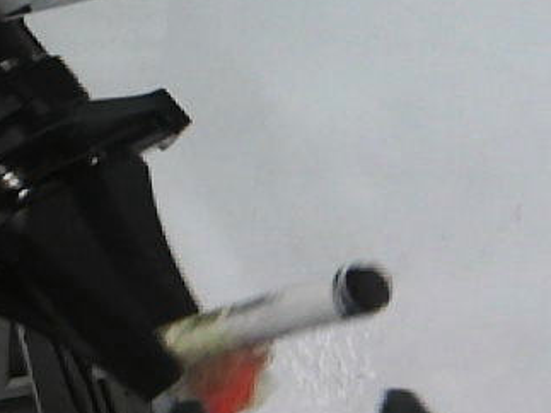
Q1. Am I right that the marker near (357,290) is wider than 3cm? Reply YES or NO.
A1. NO.

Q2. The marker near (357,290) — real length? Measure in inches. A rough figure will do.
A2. 3in.

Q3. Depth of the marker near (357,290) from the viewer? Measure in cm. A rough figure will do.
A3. 24cm.

